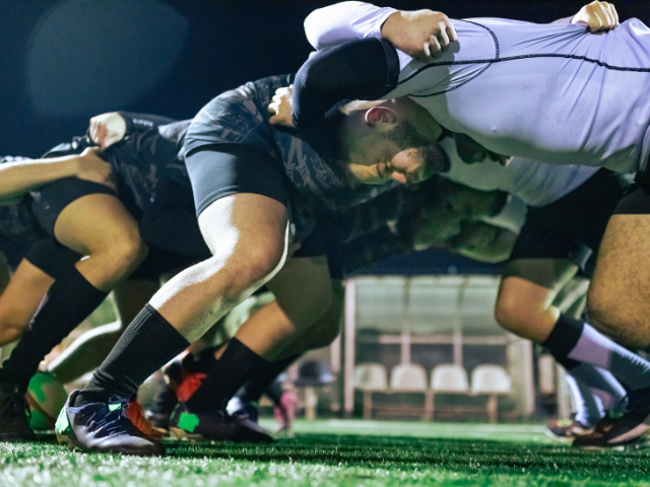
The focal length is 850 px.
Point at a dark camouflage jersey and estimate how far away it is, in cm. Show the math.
Position in the image: (279, 144)
Edge pixels: (210, 101), (373, 197)
Size in the image = √((373 − 210)² + (197 − 101)²) = 189 px
True size ≈ 52.9 cm
Depth = focal length × true size / size in the image = 850 × 52.9 / 189 = 237.9 cm
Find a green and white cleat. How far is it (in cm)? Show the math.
Position in the image: (103, 428)
Edge pixels: (59, 416), (164, 446)
Size in the image = √((164 − 59)² + (446 − 416)²) = 109 px
True size ≈ 24.5 cm
Depth = focal length × true size / size in the image = 850 × 24.5 / 109 = 191.1 cm
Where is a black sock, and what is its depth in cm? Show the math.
Position in the image: (134, 357)
Edge pixels: (75, 404), (171, 325)
Size in the image = √((171 − 75)² + (404 − 325)²) = 124 px
True size ≈ 28.2 cm
Depth = focal length × true size / size in the image = 850 × 28.2 / 124 = 193.3 cm
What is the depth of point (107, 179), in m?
2.746
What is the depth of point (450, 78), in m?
1.972
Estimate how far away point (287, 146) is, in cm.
237.8
